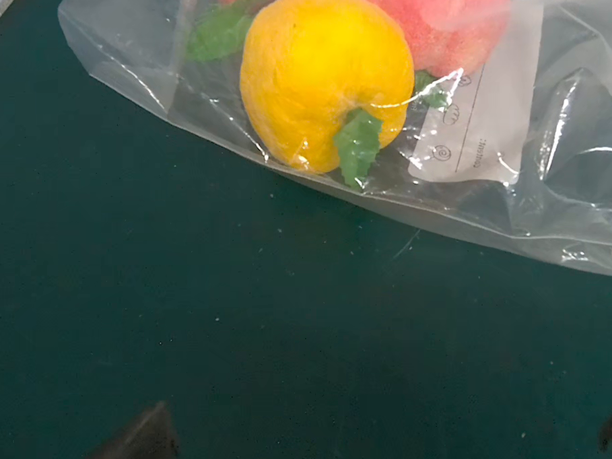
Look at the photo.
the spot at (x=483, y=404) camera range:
152 millimeters
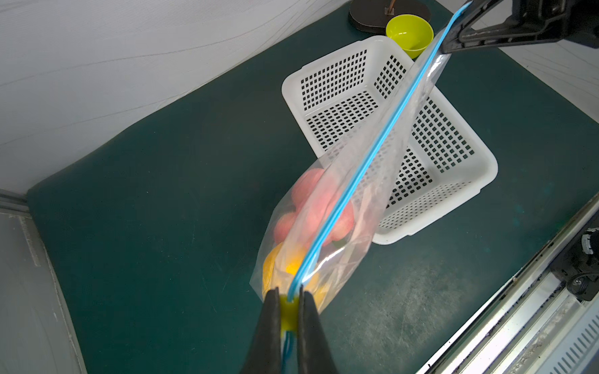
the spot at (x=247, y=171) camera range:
495 millimeters
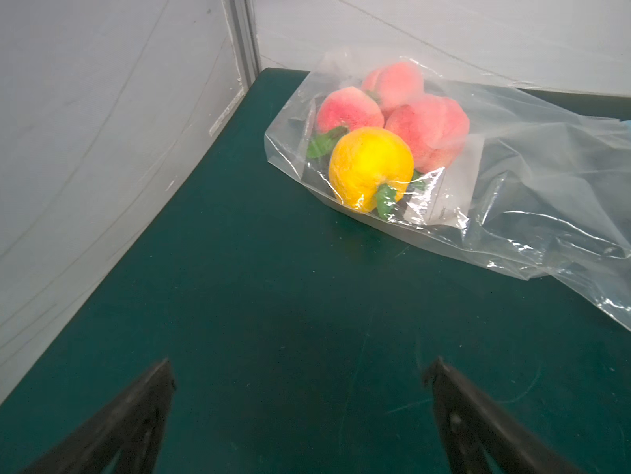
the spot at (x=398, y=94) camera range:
281 millimeters
